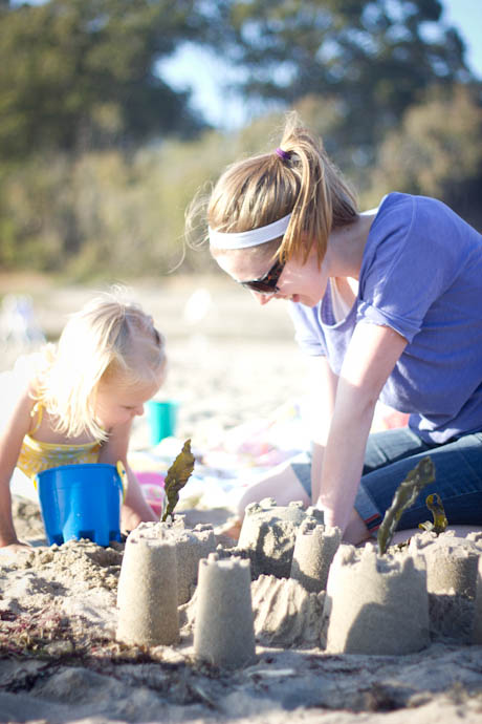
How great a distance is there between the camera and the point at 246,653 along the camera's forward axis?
4.97ft

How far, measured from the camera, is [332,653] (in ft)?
5.09

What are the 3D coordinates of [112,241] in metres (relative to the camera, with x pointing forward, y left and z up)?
(24.56, 4.53, 4.24)

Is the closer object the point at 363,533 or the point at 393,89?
the point at 363,533

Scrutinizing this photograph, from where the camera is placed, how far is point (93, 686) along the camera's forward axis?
1.46 metres

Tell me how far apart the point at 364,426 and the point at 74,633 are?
3.19 ft

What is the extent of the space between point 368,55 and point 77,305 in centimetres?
1724

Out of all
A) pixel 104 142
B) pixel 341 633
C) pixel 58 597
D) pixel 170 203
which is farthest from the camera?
pixel 104 142

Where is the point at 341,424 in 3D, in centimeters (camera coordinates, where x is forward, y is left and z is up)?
(205, -30, -18)

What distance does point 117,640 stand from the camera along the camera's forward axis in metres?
1.67

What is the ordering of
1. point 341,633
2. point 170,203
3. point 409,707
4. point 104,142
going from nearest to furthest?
point 409,707, point 341,633, point 170,203, point 104,142

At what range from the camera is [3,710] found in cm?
138

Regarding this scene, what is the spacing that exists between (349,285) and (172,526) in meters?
1.07

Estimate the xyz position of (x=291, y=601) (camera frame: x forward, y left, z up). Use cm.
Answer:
(170, -12, -59)

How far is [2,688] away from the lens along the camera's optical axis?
1473mm

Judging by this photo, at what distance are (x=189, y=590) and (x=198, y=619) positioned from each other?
349 mm

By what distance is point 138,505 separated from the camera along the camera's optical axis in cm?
295

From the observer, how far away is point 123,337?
8.82ft

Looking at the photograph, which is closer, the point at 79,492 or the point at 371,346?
the point at 371,346

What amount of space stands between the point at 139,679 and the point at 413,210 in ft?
4.97

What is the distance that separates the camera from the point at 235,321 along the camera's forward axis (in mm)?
13805

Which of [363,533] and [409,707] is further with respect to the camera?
[363,533]

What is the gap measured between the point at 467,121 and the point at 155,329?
19158 mm
